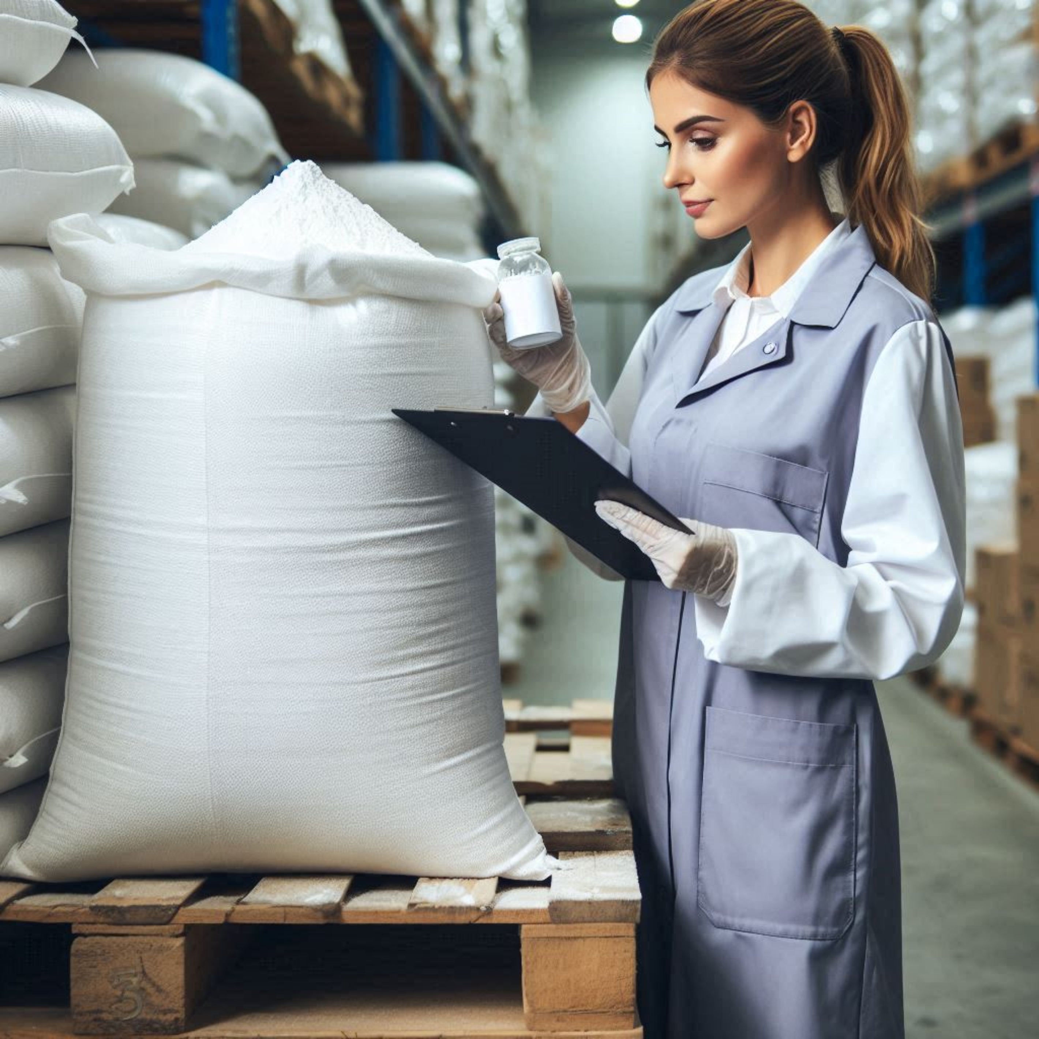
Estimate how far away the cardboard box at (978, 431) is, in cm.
622.3
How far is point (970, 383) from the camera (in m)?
6.191
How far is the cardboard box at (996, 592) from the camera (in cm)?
487.5
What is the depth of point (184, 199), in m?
2.510
